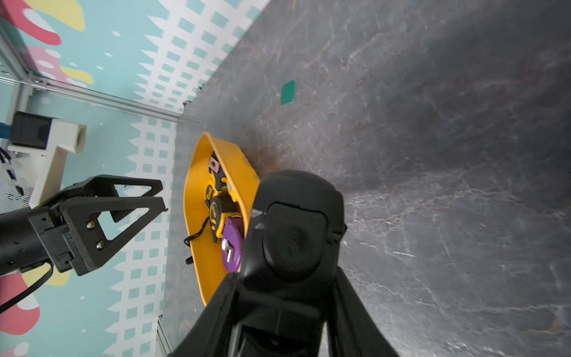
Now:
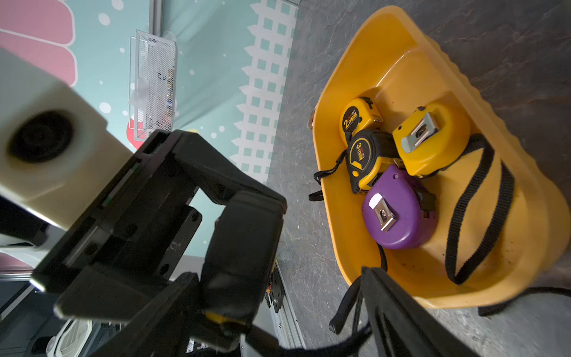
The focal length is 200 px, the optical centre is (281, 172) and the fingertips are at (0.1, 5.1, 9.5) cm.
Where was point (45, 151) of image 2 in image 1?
out of view
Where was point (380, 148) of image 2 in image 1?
[222, 207]
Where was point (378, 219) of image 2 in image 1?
[226, 255]
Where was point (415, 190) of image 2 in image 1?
[239, 228]
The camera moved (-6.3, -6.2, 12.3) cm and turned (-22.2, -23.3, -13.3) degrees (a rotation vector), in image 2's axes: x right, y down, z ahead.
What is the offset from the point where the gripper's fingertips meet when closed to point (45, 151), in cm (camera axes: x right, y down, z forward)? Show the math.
In image 1: out of view, so can't triangulate
Depth ≈ 8.0 cm
Right of the camera = (x − centre x) × depth ÷ focal length = (45 − 281) × 8.0 ÷ 200 = -9.4 cm
Down from the camera = (y − centre y) × depth ÷ focal length = (151 − 172) × 8.0 ÷ 200 = -0.8 cm
Offset = (right, down, depth) − fingertips = (-9.4, -0.8, 8.0) − (0.1, 5.1, 9.5) = (-9.5, -5.9, -1.5) cm
If I closed now, would that point be between the fingertips? no
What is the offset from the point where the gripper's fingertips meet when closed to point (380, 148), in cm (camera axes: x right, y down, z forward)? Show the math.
In image 1: (222, 207)
Lens distortion: small
With the camera's turn undone = (222, 207) rotated by (22.2, 23.3, 13.3) degrees = (308, 123)
Parallax in x = 308 − 380 = -72 px
Pixels from centre = 308 − 281 = 27 px
Depth = (focal length × move right − pixels from centre × move ahead) ÷ parallax = (200 × (-6.3) − 27 × 12.3) ÷ (-72) = (-1260 − 332.1) ÷ (-72) = -1592.1 ÷ (-72) = 22.1 cm
Right of the camera ≈ 11.0 cm
Down from the camera ≈ -2.5 cm
Offset = (right, down, depth) − fingertips = (11.0, -2.5, 22.1) − (0.1, 5.1, 9.5) = (10.9, -7.6, 12.6) cm
If I closed now, would that point be between the fingertips? no
